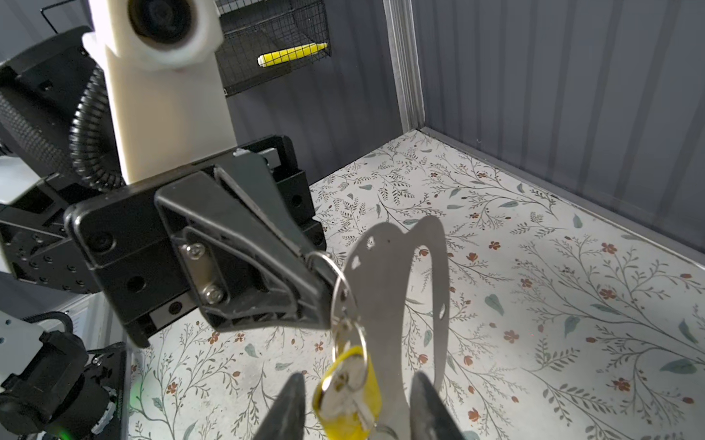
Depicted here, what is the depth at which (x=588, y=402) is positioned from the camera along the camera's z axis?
0.34 m

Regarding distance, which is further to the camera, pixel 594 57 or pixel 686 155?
pixel 594 57

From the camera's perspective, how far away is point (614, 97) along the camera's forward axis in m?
0.43

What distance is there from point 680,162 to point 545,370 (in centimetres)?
30.5

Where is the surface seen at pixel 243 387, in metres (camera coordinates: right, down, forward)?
(-0.145, 0.209, 0.449)

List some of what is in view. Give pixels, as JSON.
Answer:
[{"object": "dangling key", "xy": [342, 429]}, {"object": "keyring", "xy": [352, 398]}]

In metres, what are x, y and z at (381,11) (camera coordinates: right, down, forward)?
(0.064, -0.437, 0.706)

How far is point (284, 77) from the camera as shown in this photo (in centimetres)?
67.9

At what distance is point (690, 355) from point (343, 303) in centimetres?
44.4

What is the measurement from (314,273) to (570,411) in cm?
36.9

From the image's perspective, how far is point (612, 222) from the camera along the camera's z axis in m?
0.48

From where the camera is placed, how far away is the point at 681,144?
395 mm

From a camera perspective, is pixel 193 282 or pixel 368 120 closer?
pixel 193 282

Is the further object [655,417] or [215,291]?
[655,417]

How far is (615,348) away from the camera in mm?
363

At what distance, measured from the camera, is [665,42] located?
35.9 centimetres

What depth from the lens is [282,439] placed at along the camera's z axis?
7.0 cm

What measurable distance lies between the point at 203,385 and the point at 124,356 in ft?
0.57
